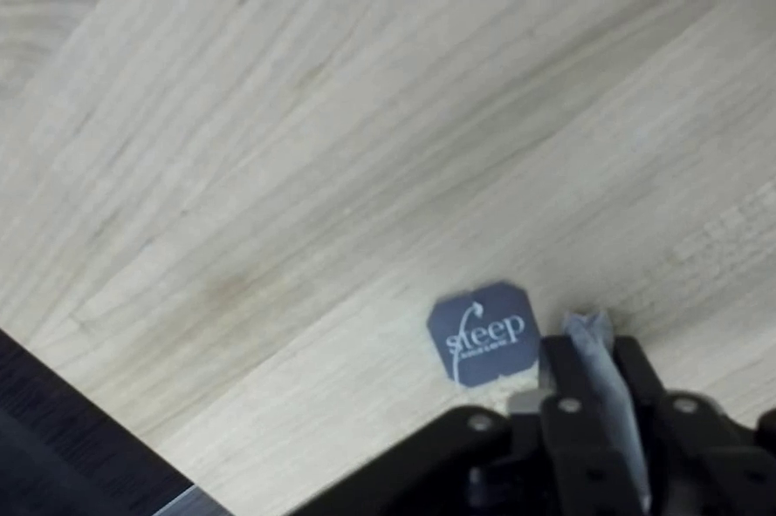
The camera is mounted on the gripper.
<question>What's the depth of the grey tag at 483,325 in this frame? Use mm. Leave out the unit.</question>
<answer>170</answer>
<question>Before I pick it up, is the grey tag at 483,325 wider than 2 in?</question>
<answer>no</answer>
